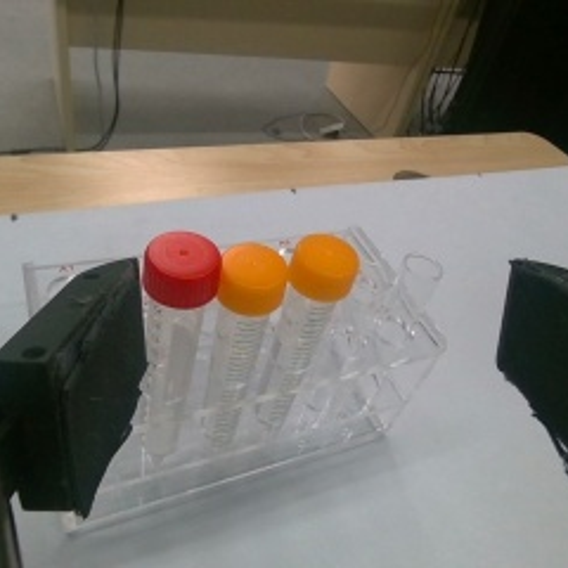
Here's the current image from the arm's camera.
Operator: Please report the distance between the lens and the orange cap at pixel column 254, row 266. Tell me briefly.
Robot: I'd say 5.8 in.
Operator: How broad is the orange cap at pixel column 254, row 266? Tell me briefly.
Robot: 0.7 in or so.
